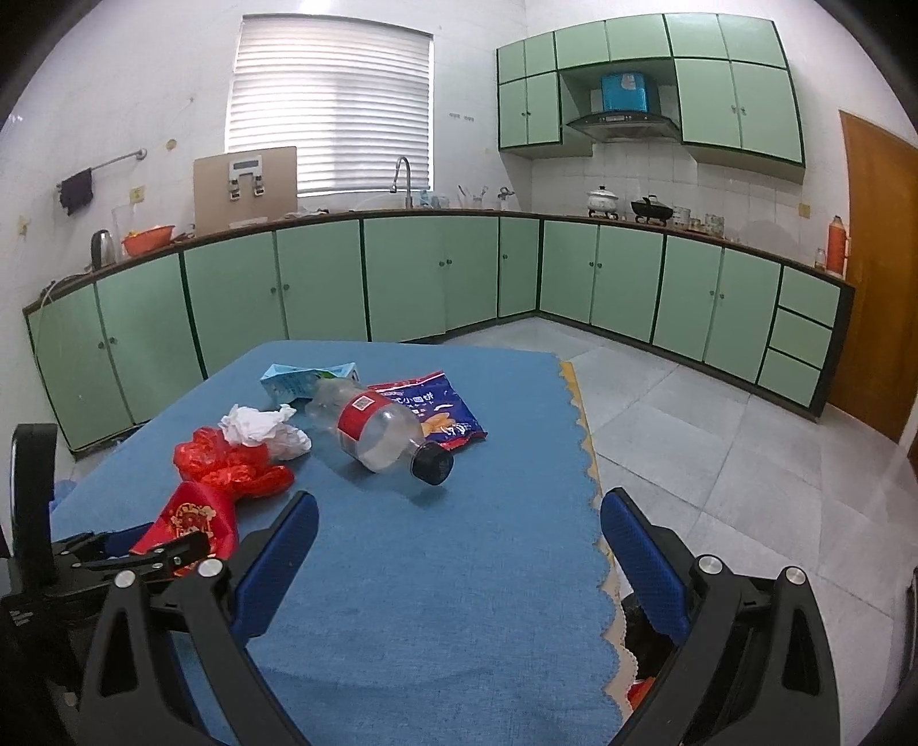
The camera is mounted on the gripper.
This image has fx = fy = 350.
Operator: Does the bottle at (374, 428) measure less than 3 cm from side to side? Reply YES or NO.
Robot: NO
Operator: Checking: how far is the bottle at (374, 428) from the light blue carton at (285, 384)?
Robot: 18.3 cm
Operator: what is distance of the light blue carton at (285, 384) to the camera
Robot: 37.4 cm
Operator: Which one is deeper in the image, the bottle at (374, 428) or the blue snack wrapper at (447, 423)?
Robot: The blue snack wrapper
